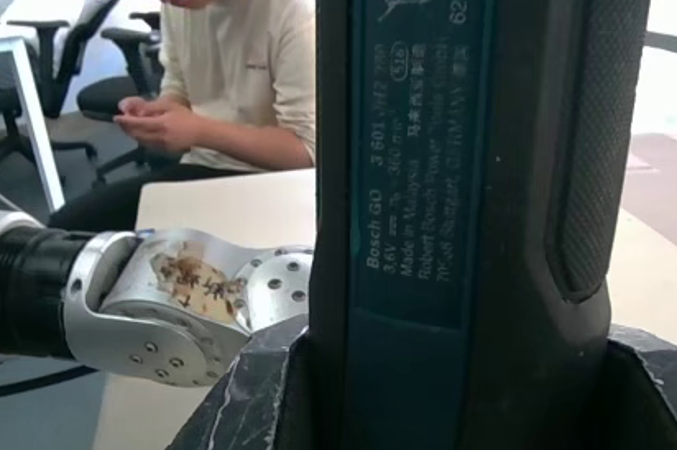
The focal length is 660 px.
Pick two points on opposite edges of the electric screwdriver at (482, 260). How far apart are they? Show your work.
Real size: about 3.2 cm
Opposite edges: (316, 257), (606, 263)
Size in the image = sqrt((606 - 316)^2 + (263 - 257)^2) = 290 px
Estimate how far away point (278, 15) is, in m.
1.10
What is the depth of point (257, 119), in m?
1.19
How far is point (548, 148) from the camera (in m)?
0.06
